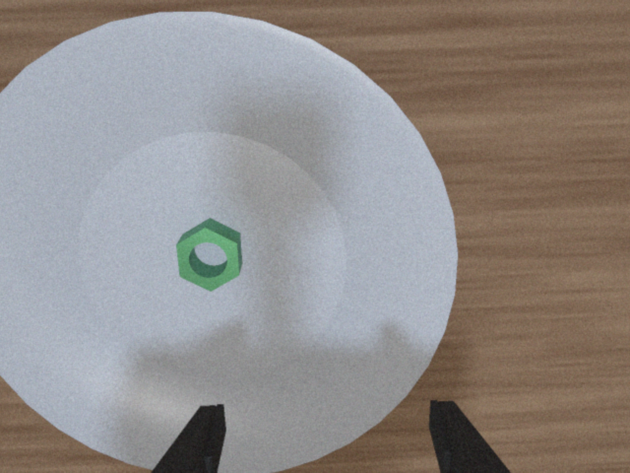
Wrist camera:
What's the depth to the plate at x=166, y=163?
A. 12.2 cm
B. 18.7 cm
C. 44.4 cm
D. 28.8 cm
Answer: B. 18.7 cm
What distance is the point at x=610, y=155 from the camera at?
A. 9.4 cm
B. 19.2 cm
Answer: B. 19.2 cm
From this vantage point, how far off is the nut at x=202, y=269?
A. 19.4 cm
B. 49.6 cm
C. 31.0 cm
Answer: A. 19.4 cm
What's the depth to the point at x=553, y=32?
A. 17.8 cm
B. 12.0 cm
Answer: A. 17.8 cm
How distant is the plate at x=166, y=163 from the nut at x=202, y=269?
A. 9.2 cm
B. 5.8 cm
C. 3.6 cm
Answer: C. 3.6 cm
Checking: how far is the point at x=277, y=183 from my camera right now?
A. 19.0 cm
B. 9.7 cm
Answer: A. 19.0 cm
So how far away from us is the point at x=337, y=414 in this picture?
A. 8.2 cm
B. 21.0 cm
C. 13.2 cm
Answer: B. 21.0 cm
